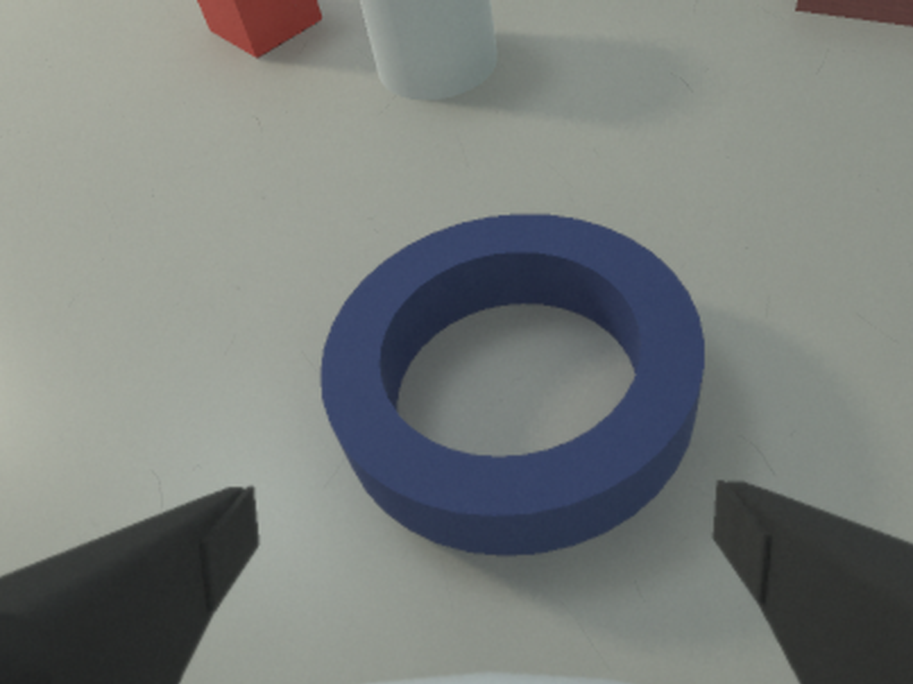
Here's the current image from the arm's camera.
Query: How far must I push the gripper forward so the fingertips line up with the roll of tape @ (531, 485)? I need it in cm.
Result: Around 4.2 cm forward.
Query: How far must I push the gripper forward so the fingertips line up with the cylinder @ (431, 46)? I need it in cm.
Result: Around 20.2 cm forward.
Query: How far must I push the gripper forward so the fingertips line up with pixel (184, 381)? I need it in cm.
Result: Around 11.5 cm forward.
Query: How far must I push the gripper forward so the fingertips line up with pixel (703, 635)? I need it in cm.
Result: Around 2.8 cm forward.
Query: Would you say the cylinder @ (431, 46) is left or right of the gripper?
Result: Left.
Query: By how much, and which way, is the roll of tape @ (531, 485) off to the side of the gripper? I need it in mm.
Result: For the roll of tape @ (531, 485): 11 mm to the right.
